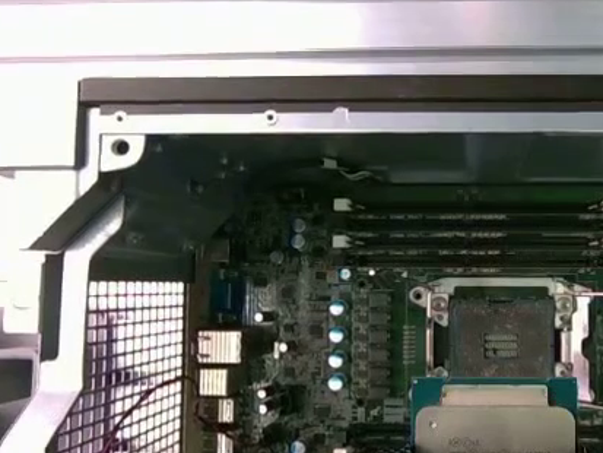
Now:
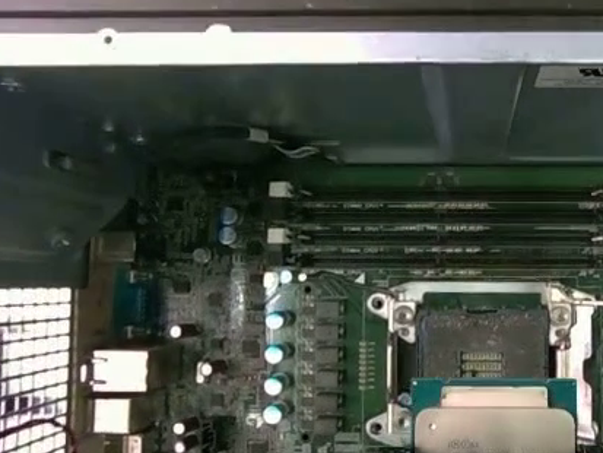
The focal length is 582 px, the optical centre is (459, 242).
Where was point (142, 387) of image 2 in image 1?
[237, 360]
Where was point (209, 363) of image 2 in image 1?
[284, 342]
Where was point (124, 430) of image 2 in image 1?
[223, 393]
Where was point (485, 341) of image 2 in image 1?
[504, 325]
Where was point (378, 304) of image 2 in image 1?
[418, 296]
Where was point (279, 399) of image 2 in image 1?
[340, 371]
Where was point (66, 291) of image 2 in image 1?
[181, 285]
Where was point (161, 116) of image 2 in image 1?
[266, 153]
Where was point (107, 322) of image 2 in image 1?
[206, 309]
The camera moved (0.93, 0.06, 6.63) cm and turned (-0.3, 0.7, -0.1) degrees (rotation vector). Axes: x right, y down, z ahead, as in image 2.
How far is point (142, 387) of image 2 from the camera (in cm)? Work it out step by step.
In image 1: (237, 360)
Lens distortion: small
Without the rotation = (237, 360) rotated by (0.3, -0.7, 0.1) degrees = (229, 357)
Shift in x = 229 − 142 = 87 px
Pixels from centre = 229 − 459 = -230 px
Depth = (focal length × move right − pixels from centre × move ahead) / shift = (582 × 0.93 − (-230) × 6.63) / 87 = (541.26 − (-1524.9)) / 87 = 2066.16 / 87 = 23.7 cm
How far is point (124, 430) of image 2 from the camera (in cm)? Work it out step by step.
In image 1: (223, 393)
Lens distortion: small
Without the rotation = (223, 393) rotated by (0.3, -0.7, 0.1) degrees = (215, 390)
Shift in x = 215 − 124 = 91 px
Pixels from centre = 215 − 459 = -244 px
Depth = (focal length × move right − pixels from centre × move ahead) / shift = (582 × 0.93 − (-244) × 6.63) / 91 = (541.26 − (-1617.72)) / 91 = 2158.98 / 91 = 23.7 cm
